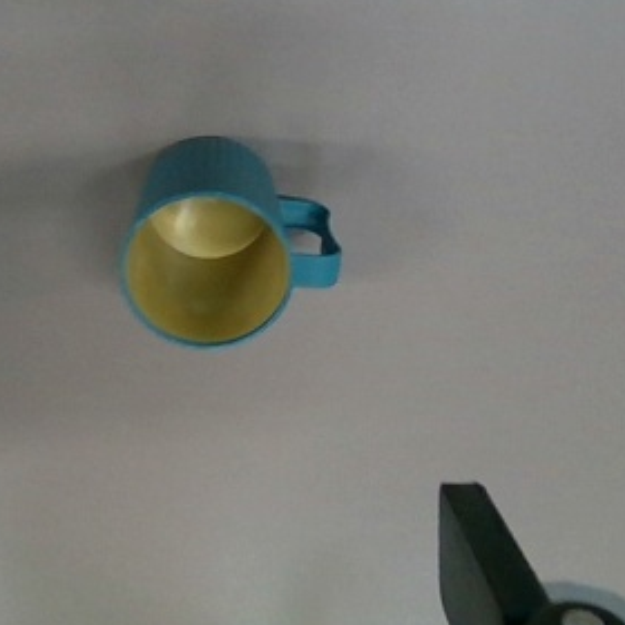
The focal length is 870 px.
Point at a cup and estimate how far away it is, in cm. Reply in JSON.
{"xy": [215, 271], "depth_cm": 49.4}
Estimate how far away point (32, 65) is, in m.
0.470
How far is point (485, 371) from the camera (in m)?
0.537
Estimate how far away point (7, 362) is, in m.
0.537
